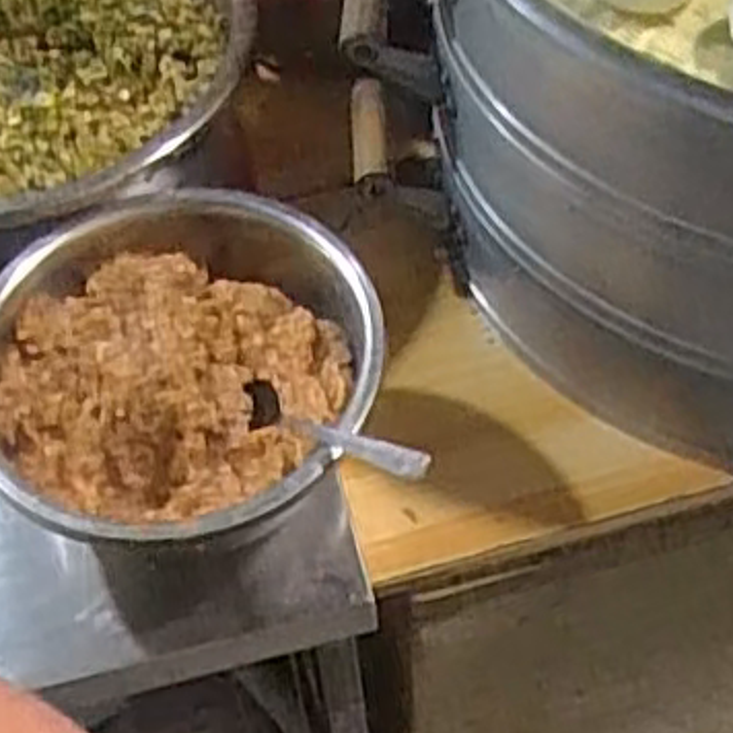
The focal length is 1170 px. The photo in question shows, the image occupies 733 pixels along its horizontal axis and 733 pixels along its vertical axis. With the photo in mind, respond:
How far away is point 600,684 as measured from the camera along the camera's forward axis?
3.411ft

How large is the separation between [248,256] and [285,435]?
0.499 feet

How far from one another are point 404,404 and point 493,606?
5.98 inches

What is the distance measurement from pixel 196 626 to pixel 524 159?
35.3 cm

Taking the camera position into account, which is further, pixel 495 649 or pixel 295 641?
pixel 495 649

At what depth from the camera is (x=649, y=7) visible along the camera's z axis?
2.023 ft

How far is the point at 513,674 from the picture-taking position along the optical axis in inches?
37.47

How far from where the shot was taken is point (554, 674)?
985 mm

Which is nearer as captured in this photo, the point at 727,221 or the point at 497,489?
the point at 727,221

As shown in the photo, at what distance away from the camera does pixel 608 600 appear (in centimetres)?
89.6

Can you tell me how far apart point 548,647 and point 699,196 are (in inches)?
16.04

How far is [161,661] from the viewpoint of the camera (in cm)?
69.7

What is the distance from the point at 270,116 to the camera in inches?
41.34

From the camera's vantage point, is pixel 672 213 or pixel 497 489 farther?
pixel 497 489

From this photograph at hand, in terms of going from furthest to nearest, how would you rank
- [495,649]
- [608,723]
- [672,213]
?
[608,723], [495,649], [672,213]

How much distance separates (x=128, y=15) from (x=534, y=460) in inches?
17.58

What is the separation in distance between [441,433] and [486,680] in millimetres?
240

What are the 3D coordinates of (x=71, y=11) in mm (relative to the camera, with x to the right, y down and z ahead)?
(-233, -280, 892)

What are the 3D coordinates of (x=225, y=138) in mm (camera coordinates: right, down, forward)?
(-133, -214, 1081)

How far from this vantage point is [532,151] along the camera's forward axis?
74.5cm

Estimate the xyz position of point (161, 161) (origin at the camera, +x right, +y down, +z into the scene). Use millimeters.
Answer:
(-137, -136, 765)

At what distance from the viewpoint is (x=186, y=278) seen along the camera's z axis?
73.7cm

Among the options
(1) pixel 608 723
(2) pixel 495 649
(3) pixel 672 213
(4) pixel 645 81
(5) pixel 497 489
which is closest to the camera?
(4) pixel 645 81
